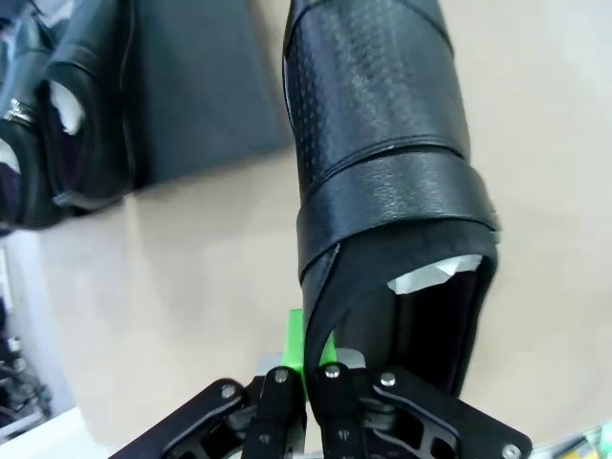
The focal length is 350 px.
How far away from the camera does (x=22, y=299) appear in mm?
1721

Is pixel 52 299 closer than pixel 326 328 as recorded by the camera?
No

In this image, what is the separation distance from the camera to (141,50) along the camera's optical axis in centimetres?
28.5

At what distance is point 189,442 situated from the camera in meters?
0.078

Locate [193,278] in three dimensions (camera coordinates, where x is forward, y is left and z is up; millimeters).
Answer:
(385, 132, -51)

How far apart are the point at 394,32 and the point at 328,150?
5.7 centimetres

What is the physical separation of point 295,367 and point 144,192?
36.0cm

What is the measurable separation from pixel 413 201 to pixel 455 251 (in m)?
0.019

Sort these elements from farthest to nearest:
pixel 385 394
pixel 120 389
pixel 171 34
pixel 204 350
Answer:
1. pixel 120 389
2. pixel 204 350
3. pixel 171 34
4. pixel 385 394

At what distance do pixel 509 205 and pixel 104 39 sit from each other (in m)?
0.415

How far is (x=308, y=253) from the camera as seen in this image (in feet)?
0.363

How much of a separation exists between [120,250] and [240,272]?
17.6cm

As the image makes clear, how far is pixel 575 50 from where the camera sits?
0.272m

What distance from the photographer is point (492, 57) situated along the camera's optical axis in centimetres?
29.9

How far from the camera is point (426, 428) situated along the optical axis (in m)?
0.081

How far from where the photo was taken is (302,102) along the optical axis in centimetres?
12.3

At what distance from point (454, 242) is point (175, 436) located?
95mm

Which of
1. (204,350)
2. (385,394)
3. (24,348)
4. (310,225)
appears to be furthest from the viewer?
(24,348)

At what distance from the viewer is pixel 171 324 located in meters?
0.395

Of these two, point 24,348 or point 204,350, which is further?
point 24,348

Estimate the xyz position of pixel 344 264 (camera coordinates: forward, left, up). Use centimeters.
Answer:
(10.1, -1.1, -0.9)

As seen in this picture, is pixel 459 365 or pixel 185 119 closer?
pixel 459 365

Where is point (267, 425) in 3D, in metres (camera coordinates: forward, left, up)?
(0.082, 0.011, -0.050)
